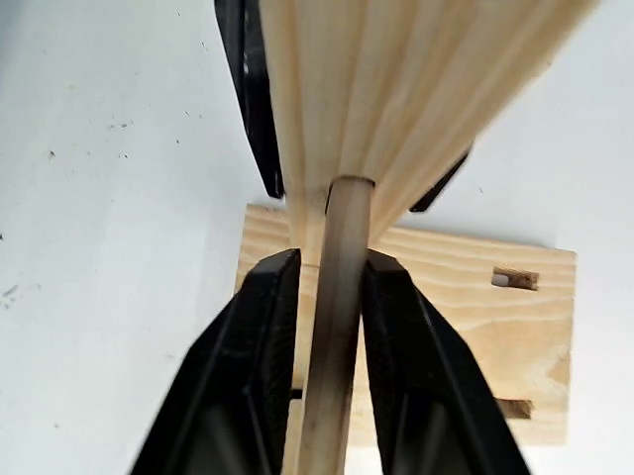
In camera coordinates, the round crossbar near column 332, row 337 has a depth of 8.4 cm.
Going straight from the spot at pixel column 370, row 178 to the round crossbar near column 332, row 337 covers 5.0 cm.
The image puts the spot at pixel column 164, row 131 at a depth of 19.4 cm.
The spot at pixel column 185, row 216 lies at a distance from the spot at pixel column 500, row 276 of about 20.8 cm.
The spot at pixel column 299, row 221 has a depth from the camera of 12.9 cm.
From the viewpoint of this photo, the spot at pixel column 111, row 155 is 18.8 cm away.
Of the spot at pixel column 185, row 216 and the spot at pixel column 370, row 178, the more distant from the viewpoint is the spot at pixel column 185, row 216.
